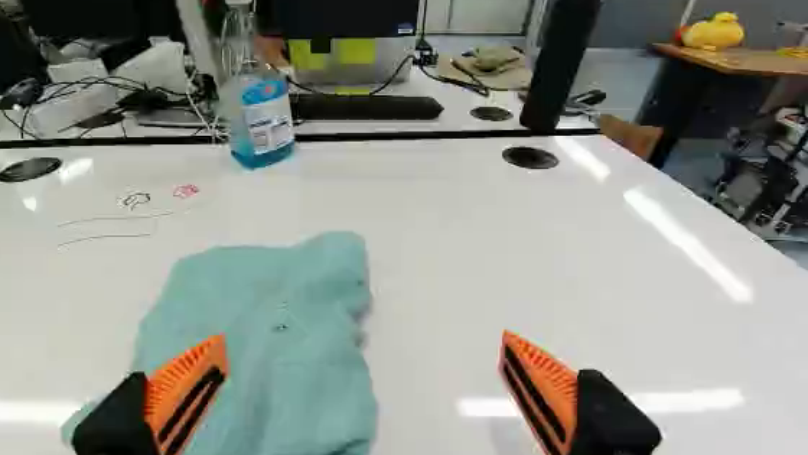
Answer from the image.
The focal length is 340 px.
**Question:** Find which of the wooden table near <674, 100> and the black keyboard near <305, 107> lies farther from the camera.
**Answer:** The wooden table.

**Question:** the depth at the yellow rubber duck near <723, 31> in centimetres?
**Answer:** 167.3 cm.

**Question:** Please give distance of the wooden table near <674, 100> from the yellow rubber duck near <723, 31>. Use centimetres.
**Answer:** 37.7 cm.

